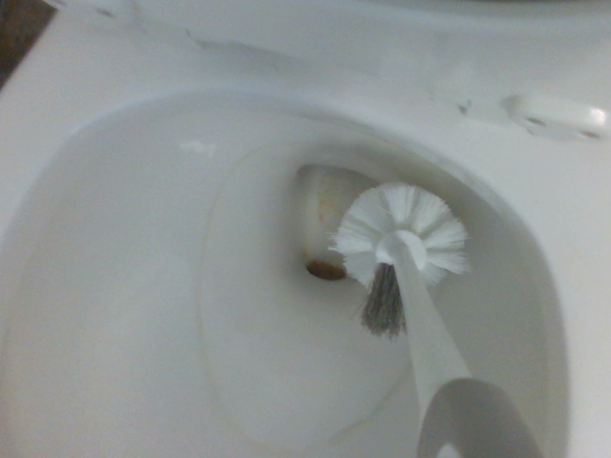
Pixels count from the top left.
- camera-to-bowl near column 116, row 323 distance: 0.461 m
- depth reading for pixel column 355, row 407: 0.496 m
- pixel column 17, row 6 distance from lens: 0.696 m
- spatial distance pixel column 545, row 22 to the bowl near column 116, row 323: 0.337 m
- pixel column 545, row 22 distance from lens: 0.207 m
